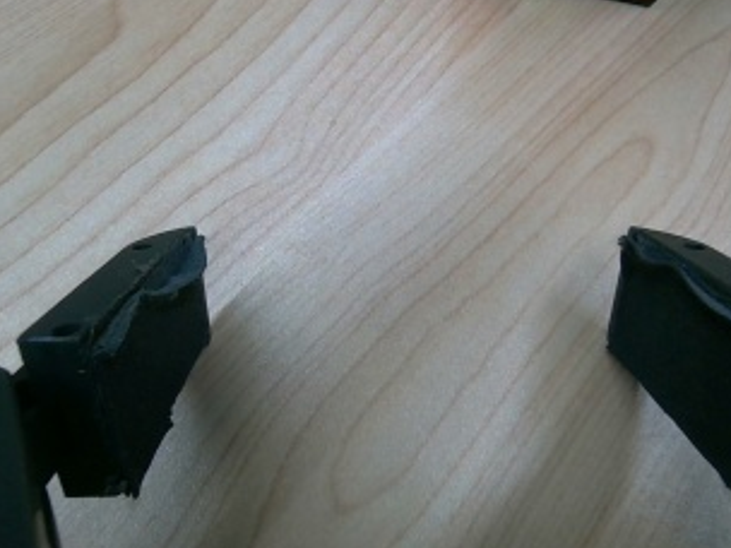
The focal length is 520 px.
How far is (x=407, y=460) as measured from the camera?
0.092 meters

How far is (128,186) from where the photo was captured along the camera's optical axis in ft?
0.382

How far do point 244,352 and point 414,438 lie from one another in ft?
0.119

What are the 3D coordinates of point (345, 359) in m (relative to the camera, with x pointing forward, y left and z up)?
(0.100, 0.004, -0.016)

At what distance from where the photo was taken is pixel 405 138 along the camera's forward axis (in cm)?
12.1

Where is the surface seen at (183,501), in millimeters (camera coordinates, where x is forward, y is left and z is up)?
(90, 31, -39)

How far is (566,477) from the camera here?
0.297 feet

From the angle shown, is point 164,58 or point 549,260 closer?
point 549,260

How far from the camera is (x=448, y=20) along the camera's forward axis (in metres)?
0.137

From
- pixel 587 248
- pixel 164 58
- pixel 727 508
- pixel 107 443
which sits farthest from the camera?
pixel 164 58

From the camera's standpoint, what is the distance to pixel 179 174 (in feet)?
0.385

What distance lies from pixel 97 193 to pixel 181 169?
19mm

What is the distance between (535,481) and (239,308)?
0.064 meters

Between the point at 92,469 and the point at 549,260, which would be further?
the point at 549,260

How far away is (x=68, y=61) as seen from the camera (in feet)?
0.430

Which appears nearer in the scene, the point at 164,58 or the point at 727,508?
the point at 727,508

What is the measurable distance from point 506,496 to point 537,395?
0.019m

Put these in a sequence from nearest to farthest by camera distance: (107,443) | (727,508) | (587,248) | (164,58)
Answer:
1. (107,443)
2. (727,508)
3. (587,248)
4. (164,58)

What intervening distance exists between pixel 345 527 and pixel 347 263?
5.0 cm

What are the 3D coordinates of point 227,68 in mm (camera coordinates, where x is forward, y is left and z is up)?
(130, 34, 51)

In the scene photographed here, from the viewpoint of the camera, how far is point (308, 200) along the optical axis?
11.5 cm

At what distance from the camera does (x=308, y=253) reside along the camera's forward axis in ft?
0.359

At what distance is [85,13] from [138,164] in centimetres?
5.3
